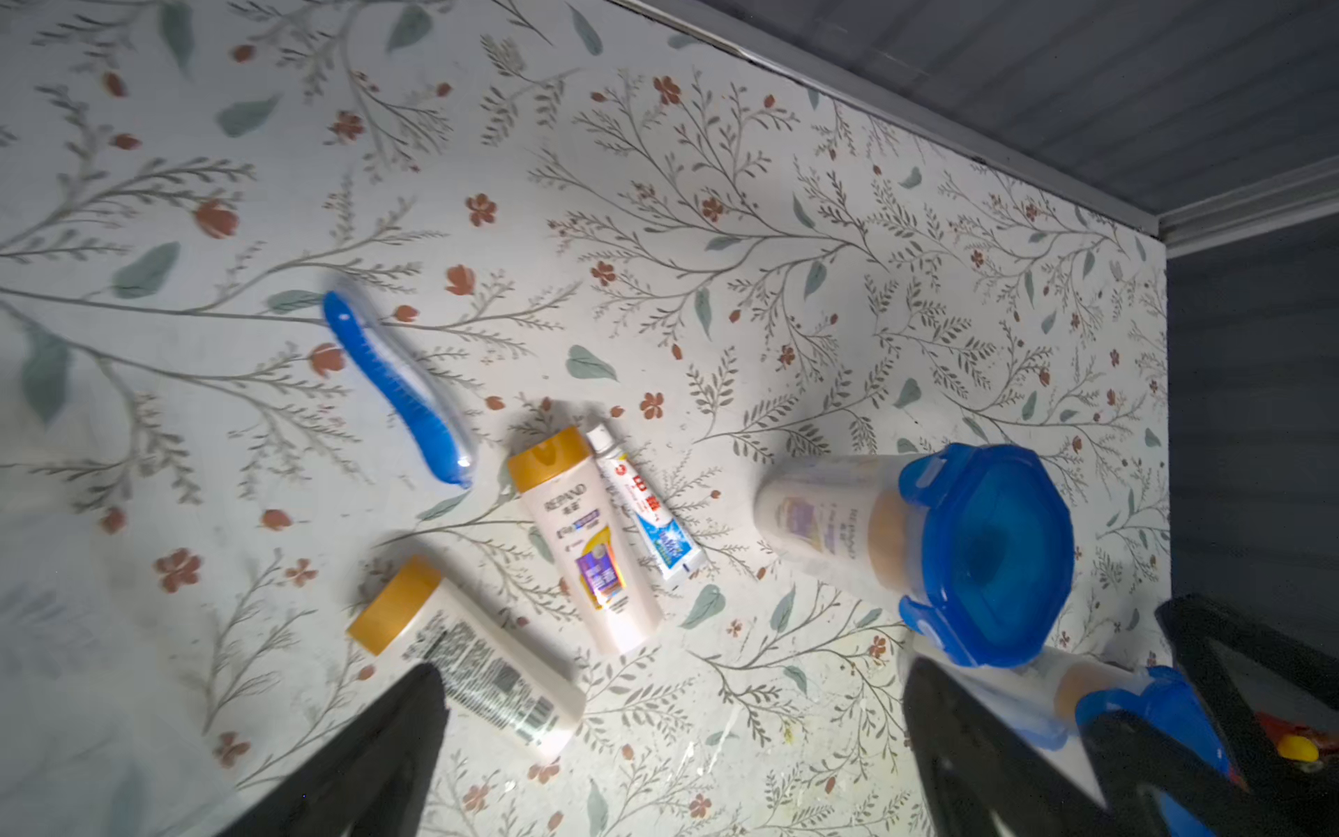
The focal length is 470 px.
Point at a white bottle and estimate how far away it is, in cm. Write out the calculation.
Position in the image: (555, 475)
Edge pixels: (541, 443), (634, 648)
Size in pixels = sqrt((634 - 541)^2 + (648 - 443)^2) = 225 px
Actual size: about 11.8 cm
Distance = focal length * actual size / size in pixels = 470 * 11.8 / 225 = 24.6 cm
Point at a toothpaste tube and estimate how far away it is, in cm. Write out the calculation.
Position in the image: (676, 556)
Edge pixels: (595, 454), (690, 573)
Size in pixels = sqrt((690 - 595)^2 + (573 - 454)^2) = 152 px
Actual size: about 9.3 cm
Distance = focal length * actual size / size in pixels = 470 * 9.3 / 152 = 28.8 cm
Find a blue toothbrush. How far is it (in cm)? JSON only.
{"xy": [425, 411], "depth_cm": 23.4}
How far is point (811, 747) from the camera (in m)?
0.324
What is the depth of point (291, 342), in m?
0.226
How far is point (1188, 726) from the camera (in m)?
0.234
